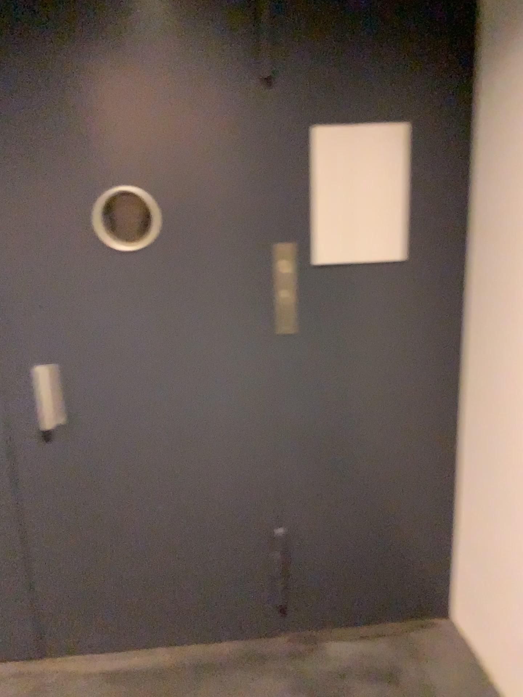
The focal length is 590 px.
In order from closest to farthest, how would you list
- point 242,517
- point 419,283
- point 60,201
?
point 60,201
point 419,283
point 242,517

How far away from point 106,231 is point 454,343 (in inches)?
47.0

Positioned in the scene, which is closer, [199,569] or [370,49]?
[370,49]

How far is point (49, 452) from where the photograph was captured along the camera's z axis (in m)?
1.96

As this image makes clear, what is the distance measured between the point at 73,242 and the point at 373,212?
0.95 meters

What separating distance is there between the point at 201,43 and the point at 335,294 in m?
0.87

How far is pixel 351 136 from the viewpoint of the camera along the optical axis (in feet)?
6.00

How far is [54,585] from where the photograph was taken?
2.08 metres

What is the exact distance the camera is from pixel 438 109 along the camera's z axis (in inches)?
71.9

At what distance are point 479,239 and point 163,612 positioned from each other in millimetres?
1692

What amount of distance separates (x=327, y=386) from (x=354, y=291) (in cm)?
33

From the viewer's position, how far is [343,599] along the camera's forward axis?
7.16 feet

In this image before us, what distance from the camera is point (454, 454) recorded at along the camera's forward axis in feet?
6.54

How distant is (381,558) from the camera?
221 cm

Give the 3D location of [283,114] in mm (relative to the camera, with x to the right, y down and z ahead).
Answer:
(70, -696, 1808)

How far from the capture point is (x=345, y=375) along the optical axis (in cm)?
200

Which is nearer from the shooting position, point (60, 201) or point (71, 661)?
point (60, 201)

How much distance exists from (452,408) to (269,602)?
0.97 meters

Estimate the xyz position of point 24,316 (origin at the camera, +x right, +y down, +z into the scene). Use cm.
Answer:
(-74, -8, 185)

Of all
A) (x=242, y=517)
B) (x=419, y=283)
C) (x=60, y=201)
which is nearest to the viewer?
(x=60, y=201)

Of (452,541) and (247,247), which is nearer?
(247,247)

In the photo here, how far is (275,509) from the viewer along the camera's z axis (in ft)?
6.87

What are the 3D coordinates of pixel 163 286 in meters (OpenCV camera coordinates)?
(-0.31, -0.17, 1.87)
